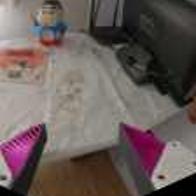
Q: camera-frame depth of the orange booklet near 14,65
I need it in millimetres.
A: 542
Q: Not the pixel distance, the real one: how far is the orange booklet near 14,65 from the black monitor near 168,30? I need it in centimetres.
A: 59.5
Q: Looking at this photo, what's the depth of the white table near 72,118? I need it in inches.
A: 18.6
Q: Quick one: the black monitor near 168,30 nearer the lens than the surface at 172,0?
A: no
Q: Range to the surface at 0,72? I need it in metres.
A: 0.504
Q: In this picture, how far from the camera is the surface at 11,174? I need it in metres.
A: 0.072
